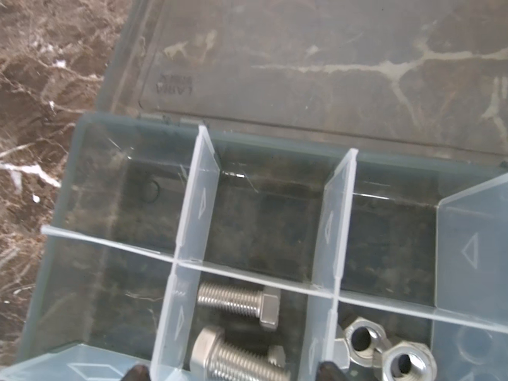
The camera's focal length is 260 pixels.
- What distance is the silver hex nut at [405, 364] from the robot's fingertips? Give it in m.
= 0.101
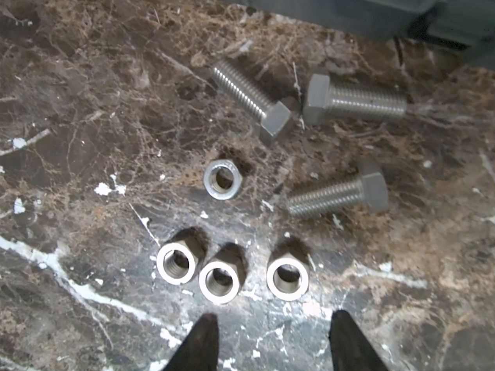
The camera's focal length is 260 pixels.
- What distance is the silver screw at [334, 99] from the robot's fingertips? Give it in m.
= 0.095
